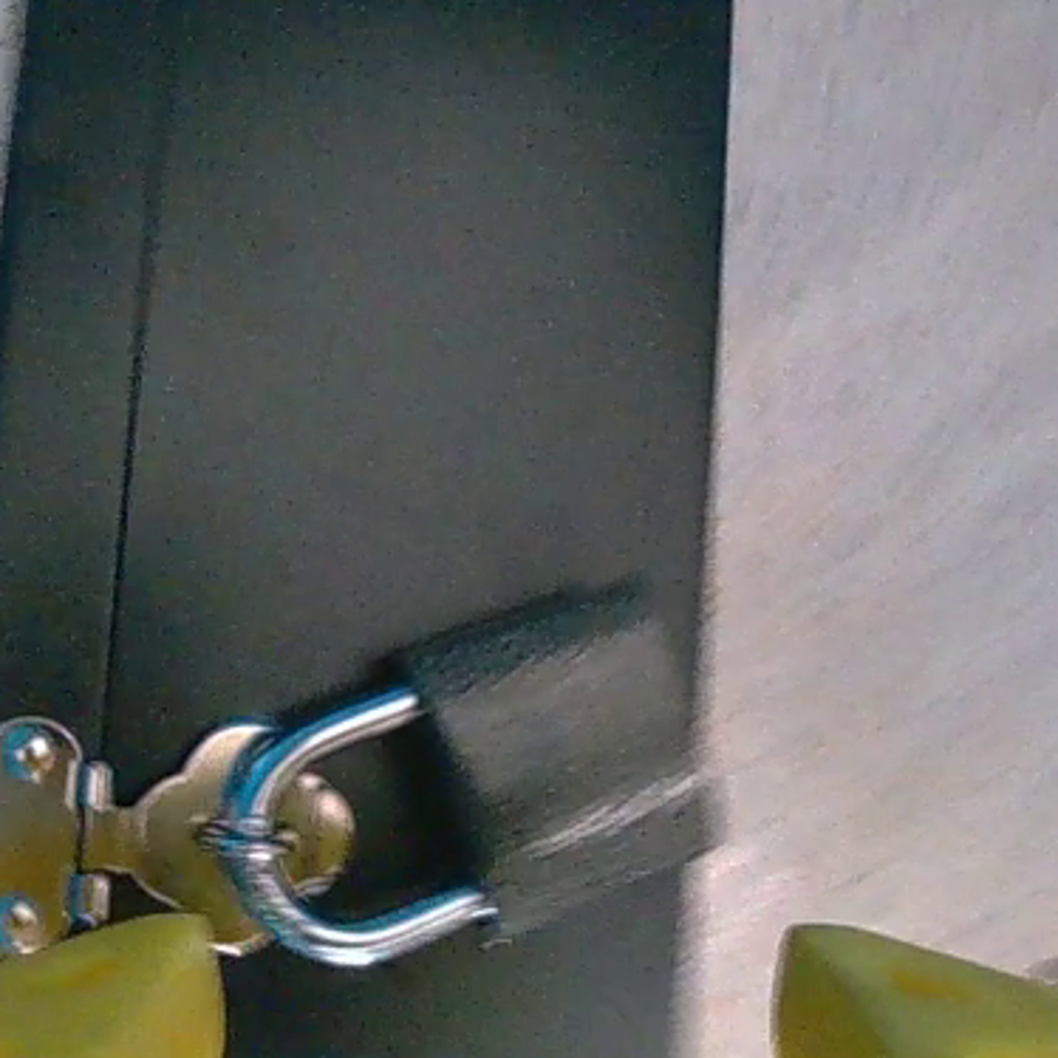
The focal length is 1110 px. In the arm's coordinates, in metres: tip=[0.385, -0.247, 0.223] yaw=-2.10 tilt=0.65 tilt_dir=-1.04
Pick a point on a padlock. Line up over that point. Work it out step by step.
Padlock: at (550, 751)
Where the gripper would land: (412, 922)
Error right in the image ≈ 0.014 m
Error up in the image ≈ 0.018 m
Image right, in the arm's axes = (cos(yaw), sin(yaw)) = (cos(-2.10), sin(-2.10)) = (-0.505, -0.863)
Image up, in the arm's axes = (-sin(yaw), cos(yaw)) = (0.863, -0.505)
Move = error right × image right + error up × image up = 0.014 × (-0.505, -0.863) + 0.018 × (0.863, -0.505) = (0.008, -0.021) m
Target = tip + move = (0.385, -0.247) + (0.008, -0.021) = (0.393, -0.268) m
Distance to move = √(0.008² + (-0.021)²) = 0.022 m
Already lined up (within 0.02 m)? 0.022 ≥ 0.02, so no
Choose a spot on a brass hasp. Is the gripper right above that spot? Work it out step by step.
Brass hasp: at (41, 821)
Where the gripper would land: (412, 922)
Error right in the image ≈ -0.037 m
Error up in the image ≈ 0.012 m
Image right, in the arm's axes = (cos(yaw), sin(yaw)) = (cos(-2.10), sin(-2.10)) = (-0.505, -0.863)
Image up, in the arm's axes = (-sin(yaw), cos(yaw)) = (0.863, -0.505)
Move = error right × image right + error up × image up = -0.037 × (-0.505, -0.863) + 0.012 × (0.863, -0.505) = (0.029, 0.026) m
Target = tip + move = (0.385, -0.247) + (0.029, 0.026) = (0.414, -0.221) m
Distance to move = √(0.029² + 0.026²) = 0.039 m
Lined up (within 0.02 m)? 0.039 ≥ 0.02, so no
